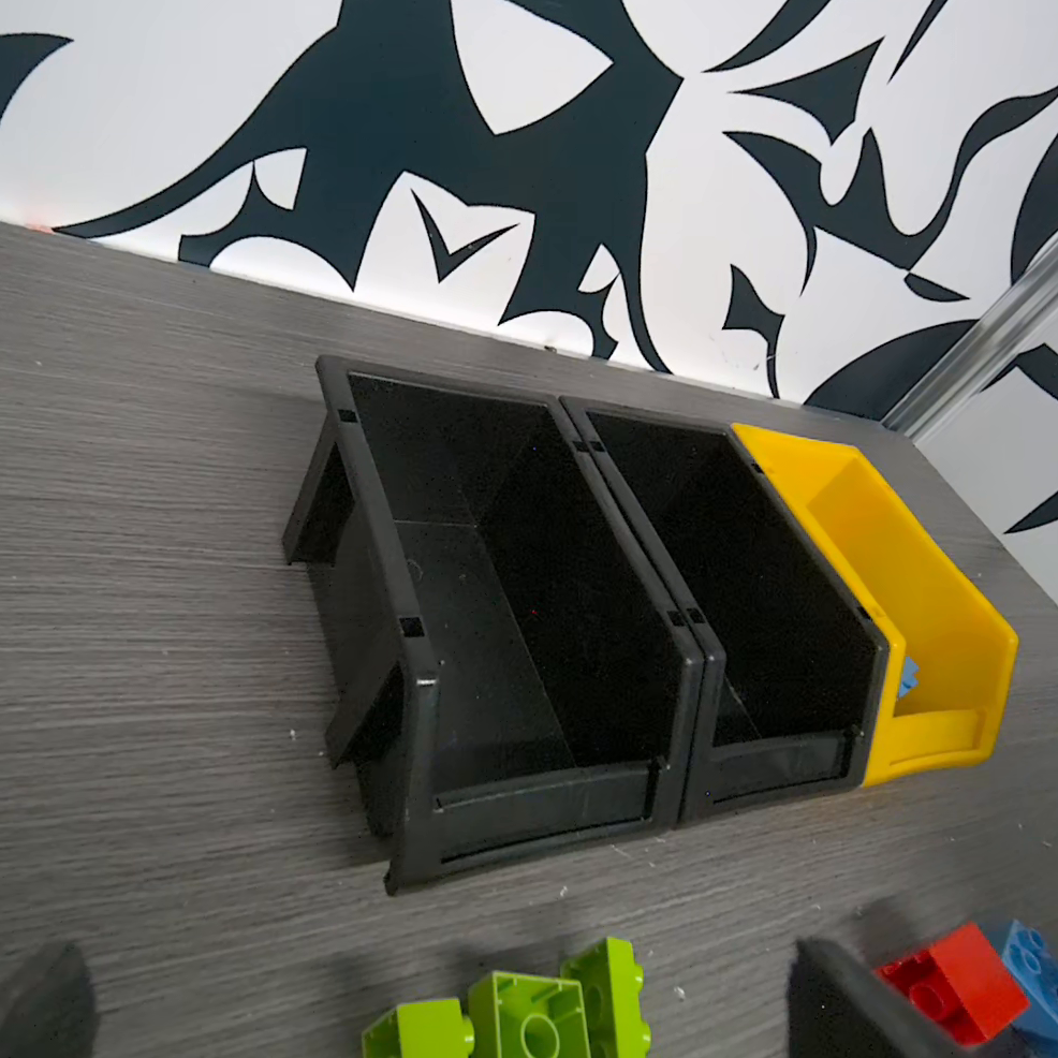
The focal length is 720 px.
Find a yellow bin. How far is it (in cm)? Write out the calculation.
Position in the image: (938, 620)
Endpoints: (843, 445), (961, 765)
Apparent size = √((961 − 843)² + (765 − 445)²) = 341 px
True size ≈ 18.4 cm
Distance from the camera = focal length × true size / apparent size = 720 × 18.4 / 341 = 38.9 cm
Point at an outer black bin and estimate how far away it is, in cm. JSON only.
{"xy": [509, 634], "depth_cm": 34.5}
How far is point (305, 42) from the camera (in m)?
0.417
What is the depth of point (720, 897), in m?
0.303
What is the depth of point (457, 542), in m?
0.371
